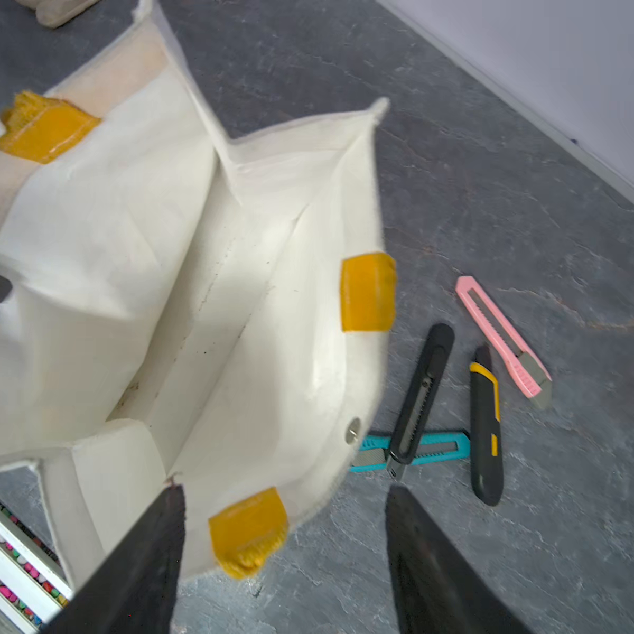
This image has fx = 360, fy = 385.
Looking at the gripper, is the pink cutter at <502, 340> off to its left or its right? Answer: Right
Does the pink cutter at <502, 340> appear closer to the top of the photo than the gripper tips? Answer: Yes
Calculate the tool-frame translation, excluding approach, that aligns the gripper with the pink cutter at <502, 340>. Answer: Right: 248 mm; down: 121 mm
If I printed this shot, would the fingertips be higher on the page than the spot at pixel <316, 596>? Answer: Yes
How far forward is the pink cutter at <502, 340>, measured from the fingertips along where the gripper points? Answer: ~285 mm
